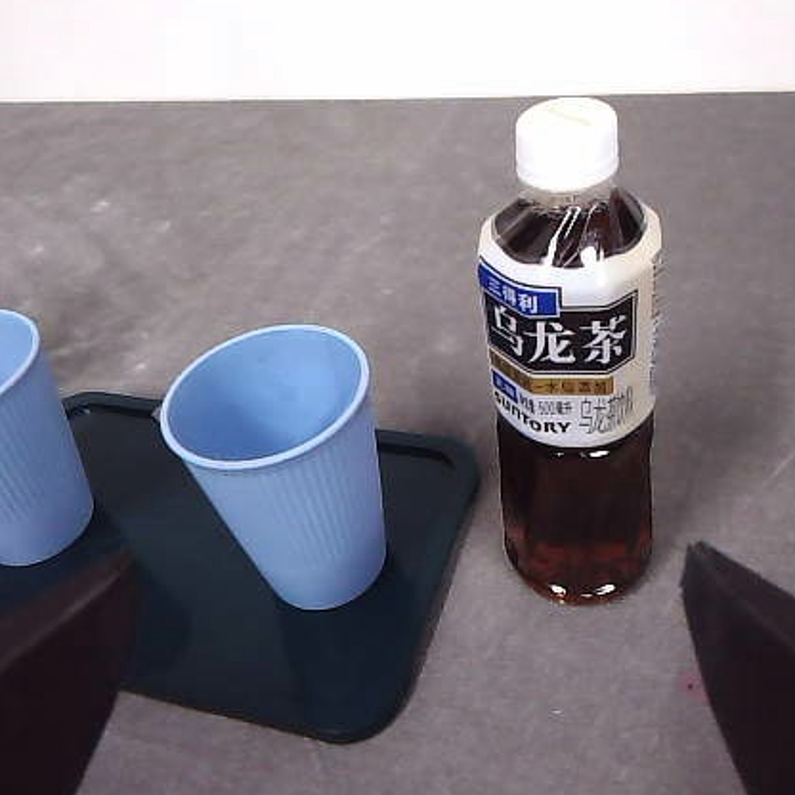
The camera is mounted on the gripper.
Input: Check whether the bottle measures more than 0.1m from side to side. Answer yes or no.
Output: No.
Input: So how far away from us is the bottle in this picture (m)?
Output: About 0.263m.
